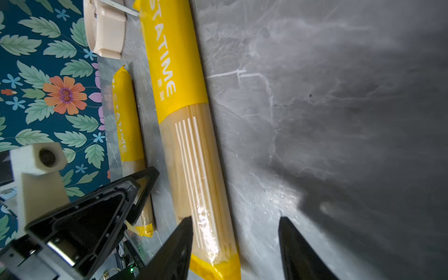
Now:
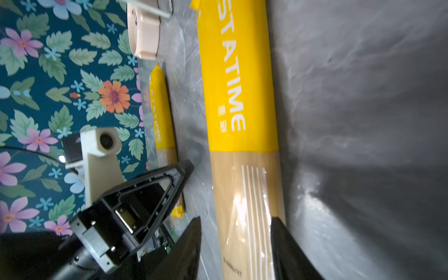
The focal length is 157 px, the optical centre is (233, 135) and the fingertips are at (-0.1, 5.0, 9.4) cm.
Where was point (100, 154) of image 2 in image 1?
[40, 172]
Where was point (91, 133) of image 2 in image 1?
[26, 149]
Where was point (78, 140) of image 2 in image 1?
[6, 159]
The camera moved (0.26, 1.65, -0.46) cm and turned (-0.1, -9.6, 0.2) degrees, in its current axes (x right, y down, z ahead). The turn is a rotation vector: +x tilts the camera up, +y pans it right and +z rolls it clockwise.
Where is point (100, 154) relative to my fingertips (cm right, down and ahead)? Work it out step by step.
Match in image 1: (40, 172)
Lens distortion: small, but non-square pixels can throw off triangulation
Estimated depth ≈ 18.2 cm
Right of the camera ≈ -15.6 cm
Down from the camera ≈ 2.1 cm
Offset = (right, down, depth) - fingertips = (-15.6, 2.1, 18.2) - (-0.1, 5.0, 9.4) = (-15.5, -2.9, 8.8) cm
Between the fingers? no
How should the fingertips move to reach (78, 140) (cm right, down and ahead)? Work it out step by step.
Match in image 1: (6, 159)
Lens distortion: small, but non-square pixels can throw off triangulation
Estimated depth ≈ 17.6 cm
Right of the camera ≈ -17.6 cm
Down from the camera ≈ 0.6 cm
Offset = (right, down, depth) - fingertips = (-17.6, 0.6, 17.6) - (-0.1, 5.0, 9.4) = (-17.5, -4.4, 8.2) cm
Between the fingers? no
